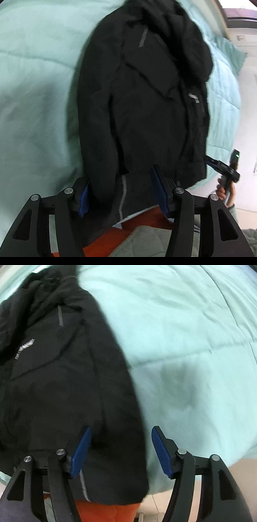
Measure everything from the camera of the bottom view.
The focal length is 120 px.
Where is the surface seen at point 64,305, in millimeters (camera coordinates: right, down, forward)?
(-125, -180, 176)

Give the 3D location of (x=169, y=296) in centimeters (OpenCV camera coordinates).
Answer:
(7.3, -16.7, 15.5)

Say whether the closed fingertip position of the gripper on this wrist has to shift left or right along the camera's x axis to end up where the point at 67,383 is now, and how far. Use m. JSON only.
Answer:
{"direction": "left", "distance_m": 0.081}

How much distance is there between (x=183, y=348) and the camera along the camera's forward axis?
15.4 centimetres

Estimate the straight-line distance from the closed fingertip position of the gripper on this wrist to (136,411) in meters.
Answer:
0.03

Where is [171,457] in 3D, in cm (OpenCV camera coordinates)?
(2.9, 4.2, 7.0)

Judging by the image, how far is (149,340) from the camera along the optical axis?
0.16 metres

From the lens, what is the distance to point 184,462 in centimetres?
6.3

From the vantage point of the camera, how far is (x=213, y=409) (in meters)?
0.14

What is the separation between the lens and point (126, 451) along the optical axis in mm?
135

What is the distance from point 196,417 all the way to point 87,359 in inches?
6.70

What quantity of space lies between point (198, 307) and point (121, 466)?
0.27 meters

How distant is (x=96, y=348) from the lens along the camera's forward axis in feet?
0.53

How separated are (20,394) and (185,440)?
0.28 meters

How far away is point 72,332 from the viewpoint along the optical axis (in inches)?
6.54

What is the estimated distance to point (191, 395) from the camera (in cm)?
14.9

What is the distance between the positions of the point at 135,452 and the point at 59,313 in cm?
26.7

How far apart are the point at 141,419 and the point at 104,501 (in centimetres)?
12.6

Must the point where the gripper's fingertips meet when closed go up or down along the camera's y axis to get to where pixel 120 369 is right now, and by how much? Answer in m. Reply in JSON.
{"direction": "up", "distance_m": 0.071}

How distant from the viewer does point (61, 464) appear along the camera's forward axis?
0.06 meters

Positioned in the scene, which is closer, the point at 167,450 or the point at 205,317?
the point at 167,450

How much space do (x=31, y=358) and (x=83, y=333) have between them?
0.11m

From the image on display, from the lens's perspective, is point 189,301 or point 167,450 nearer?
point 167,450

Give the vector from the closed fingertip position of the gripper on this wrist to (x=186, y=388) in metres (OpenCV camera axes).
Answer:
(0.082, -0.047, 0.023)

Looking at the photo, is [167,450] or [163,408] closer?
[167,450]
